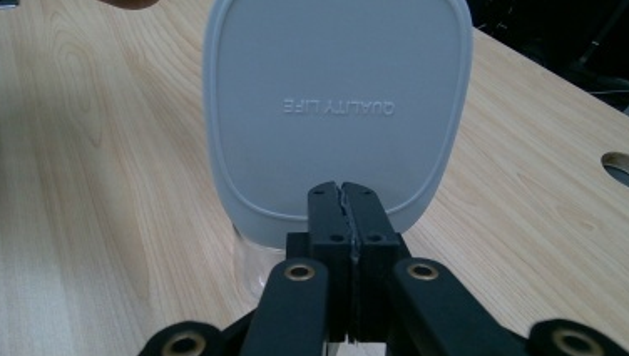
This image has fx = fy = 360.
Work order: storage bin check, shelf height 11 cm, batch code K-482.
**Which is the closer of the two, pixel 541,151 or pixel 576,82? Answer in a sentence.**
Between pixel 541,151 and pixel 576,82, the one closer to the camera is pixel 541,151.

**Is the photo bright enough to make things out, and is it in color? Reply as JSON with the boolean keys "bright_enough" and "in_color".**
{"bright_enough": true, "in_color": true}

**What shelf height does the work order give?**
11 cm

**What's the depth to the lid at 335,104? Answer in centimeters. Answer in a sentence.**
In this image, the depth of the lid at 335,104 is roughly 10.6 cm.

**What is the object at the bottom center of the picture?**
It is a black gripper with two fingers.

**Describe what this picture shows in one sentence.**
A black two-fingered gripper is in front of a clear container with a gray lid marked "QUALITY LIFE", on a light wood-grain table.

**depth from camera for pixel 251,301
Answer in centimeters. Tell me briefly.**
The scene depth at pixel 251,301 is 21.2 cm.

